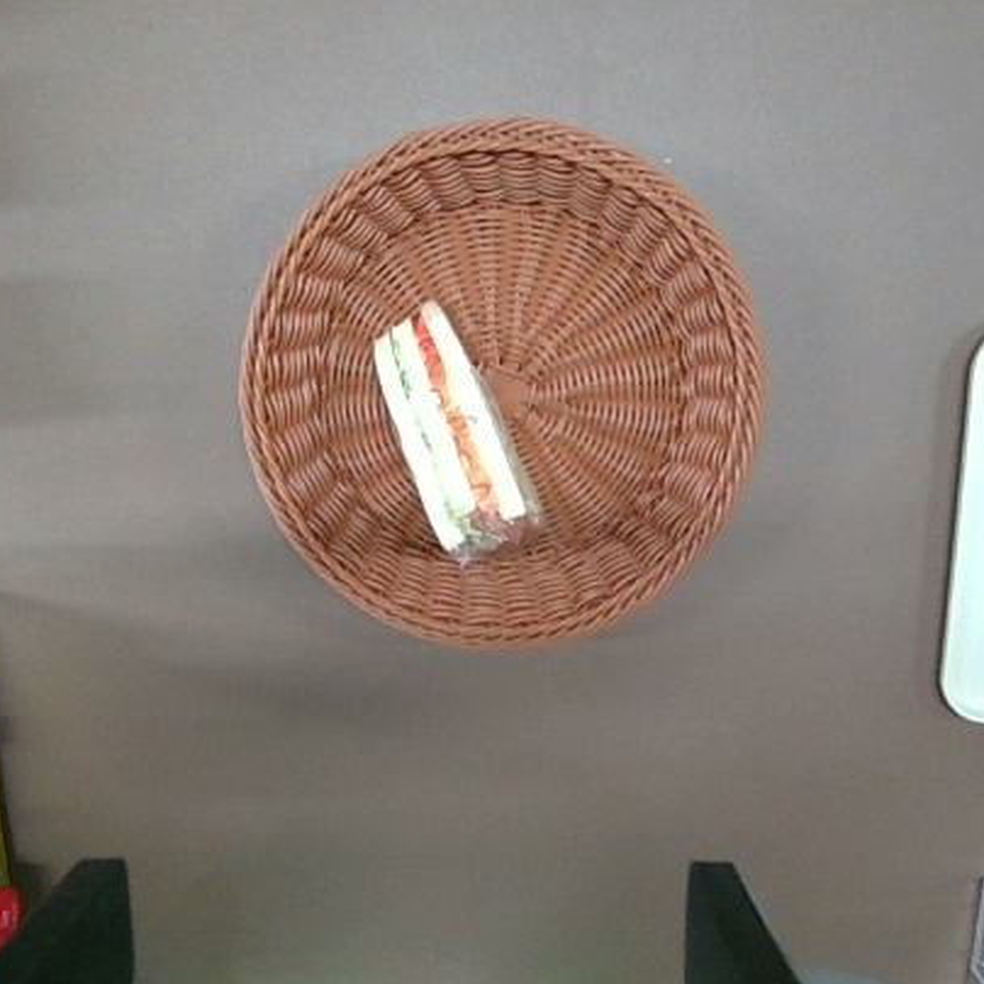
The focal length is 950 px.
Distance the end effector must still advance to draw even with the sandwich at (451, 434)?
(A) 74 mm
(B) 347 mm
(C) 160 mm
(B)
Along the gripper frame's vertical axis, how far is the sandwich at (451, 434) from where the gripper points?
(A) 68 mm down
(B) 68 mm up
(B)
